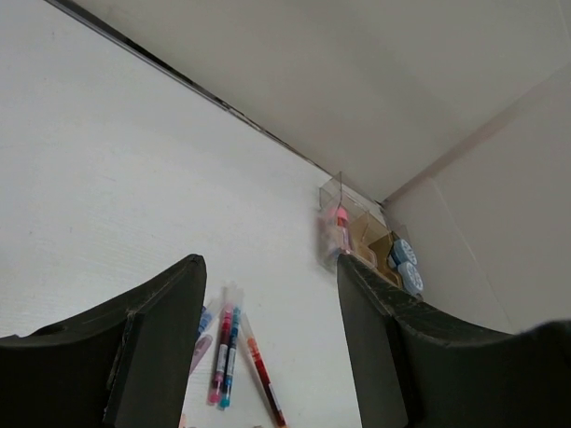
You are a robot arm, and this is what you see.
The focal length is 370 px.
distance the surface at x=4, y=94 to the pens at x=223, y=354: 0.360 m
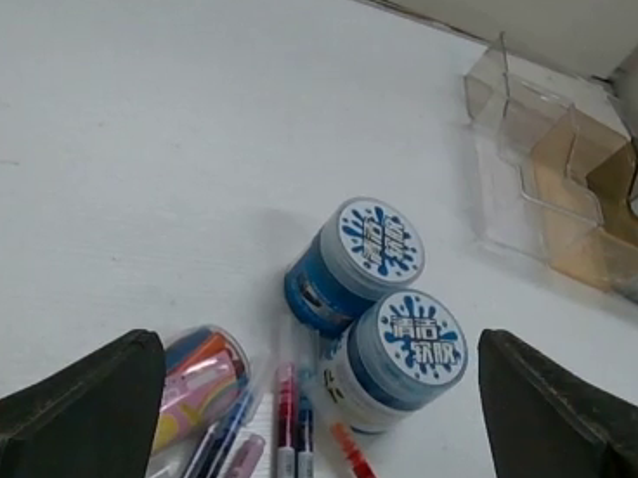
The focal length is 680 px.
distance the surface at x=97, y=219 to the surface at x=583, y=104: 0.643 m
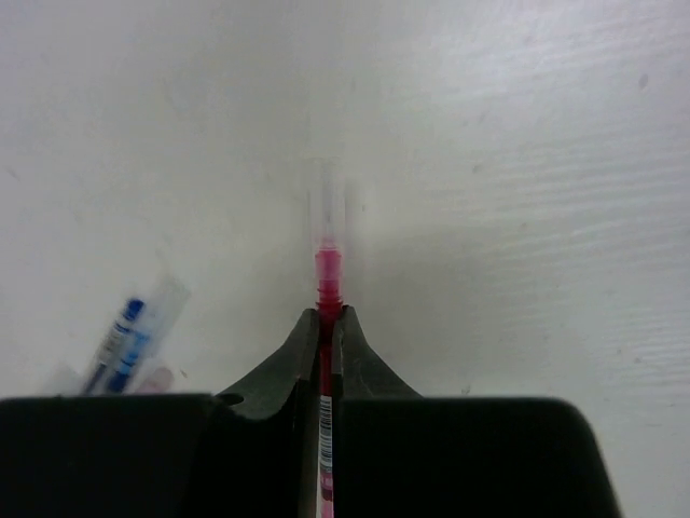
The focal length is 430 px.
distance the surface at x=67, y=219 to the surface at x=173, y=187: 0.061 m
